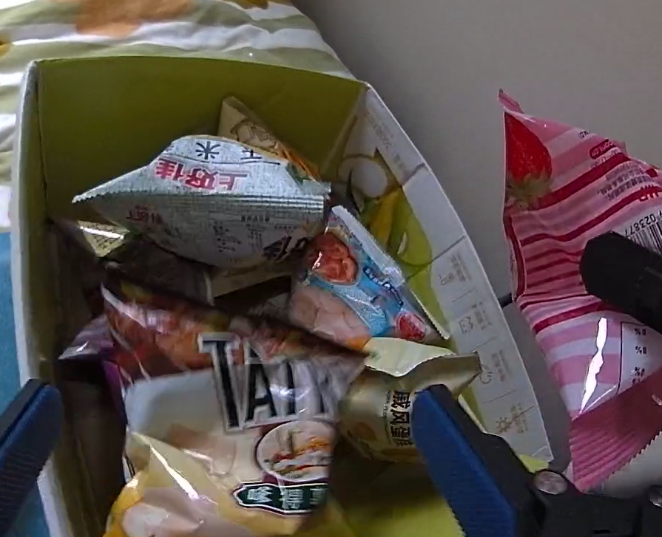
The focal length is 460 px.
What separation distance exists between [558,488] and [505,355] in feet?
0.634

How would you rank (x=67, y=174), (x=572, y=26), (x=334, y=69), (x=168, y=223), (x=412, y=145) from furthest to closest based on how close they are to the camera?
1. (x=334, y=69)
2. (x=572, y=26)
3. (x=412, y=145)
4. (x=67, y=174)
5. (x=168, y=223)

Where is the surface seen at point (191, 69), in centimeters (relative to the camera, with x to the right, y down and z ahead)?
(-9.1, -13.7, 27.9)

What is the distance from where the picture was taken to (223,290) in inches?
10.58

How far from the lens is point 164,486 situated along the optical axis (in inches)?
5.31

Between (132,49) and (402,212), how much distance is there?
2.141 feet

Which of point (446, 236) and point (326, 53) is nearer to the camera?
point (446, 236)

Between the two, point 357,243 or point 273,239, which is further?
point 357,243

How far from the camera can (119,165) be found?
11.32 inches

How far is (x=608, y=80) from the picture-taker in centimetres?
60.0

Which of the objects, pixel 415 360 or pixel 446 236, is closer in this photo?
pixel 415 360

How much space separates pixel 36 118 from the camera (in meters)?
0.218

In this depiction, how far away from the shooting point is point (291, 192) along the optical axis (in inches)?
9.29

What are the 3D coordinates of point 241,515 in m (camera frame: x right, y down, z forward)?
(-0.026, 0.083, 0.134)

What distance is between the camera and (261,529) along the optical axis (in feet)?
0.436

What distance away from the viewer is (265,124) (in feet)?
1.112

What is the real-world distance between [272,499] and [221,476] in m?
0.020

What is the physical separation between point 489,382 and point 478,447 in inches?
7.59

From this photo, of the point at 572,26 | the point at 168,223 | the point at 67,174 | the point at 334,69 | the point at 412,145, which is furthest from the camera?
the point at 334,69

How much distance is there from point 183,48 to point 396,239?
669 millimetres

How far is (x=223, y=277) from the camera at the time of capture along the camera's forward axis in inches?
10.66

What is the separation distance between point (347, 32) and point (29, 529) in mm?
1215

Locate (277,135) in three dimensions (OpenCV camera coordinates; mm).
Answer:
(-41, -106, 351)
